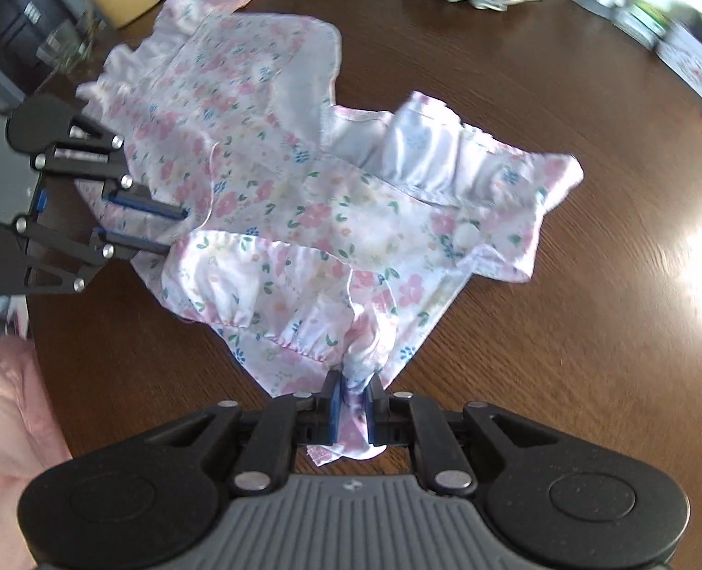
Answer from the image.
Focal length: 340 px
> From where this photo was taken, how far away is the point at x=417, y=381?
~16.9 centimetres
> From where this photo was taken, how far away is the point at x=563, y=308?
~16.6 centimetres
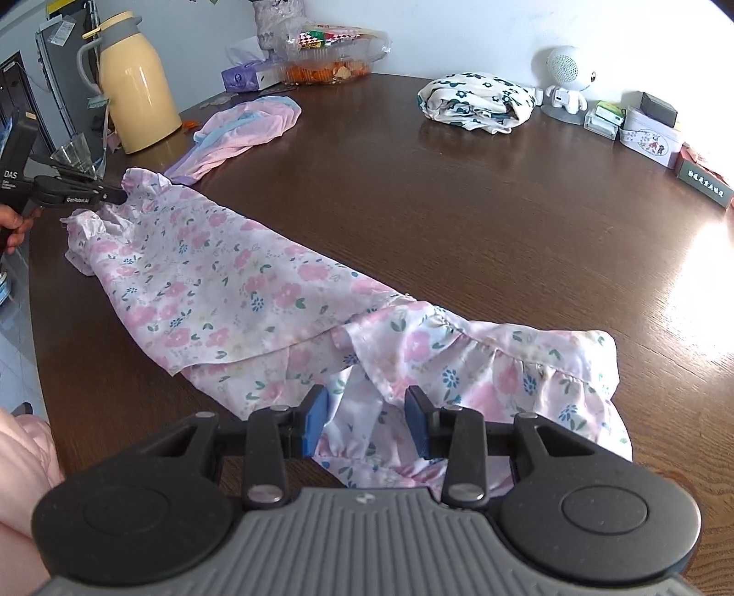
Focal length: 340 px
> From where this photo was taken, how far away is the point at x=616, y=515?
~4.1 centimetres
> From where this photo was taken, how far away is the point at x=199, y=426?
~8.0 centimetres
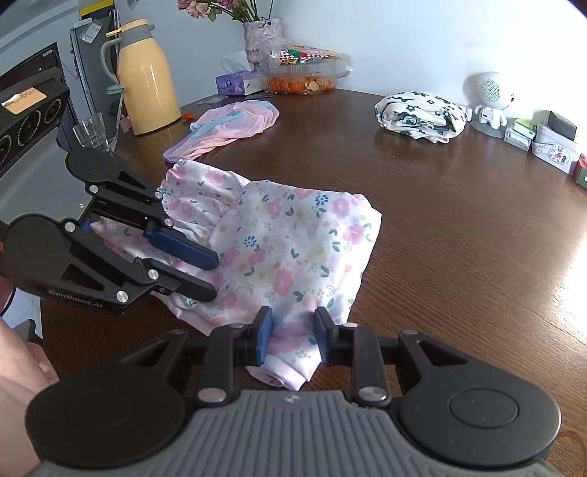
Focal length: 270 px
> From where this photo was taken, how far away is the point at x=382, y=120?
~41.3 centimetres
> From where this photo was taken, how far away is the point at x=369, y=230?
~19.0 centimetres
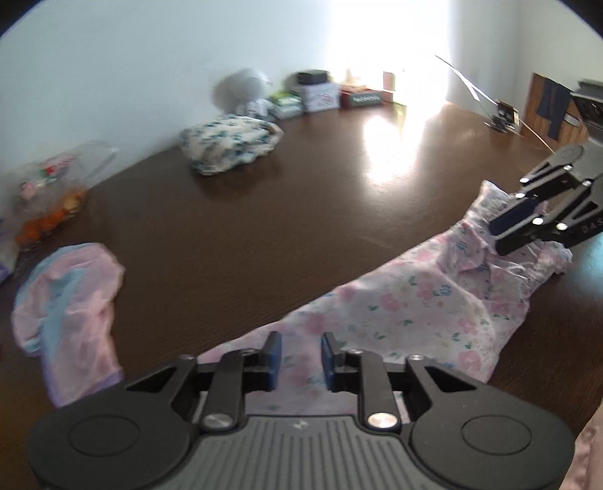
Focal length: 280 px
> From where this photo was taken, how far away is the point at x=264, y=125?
~40.9 centimetres
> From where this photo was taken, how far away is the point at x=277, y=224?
~31.3 centimetres
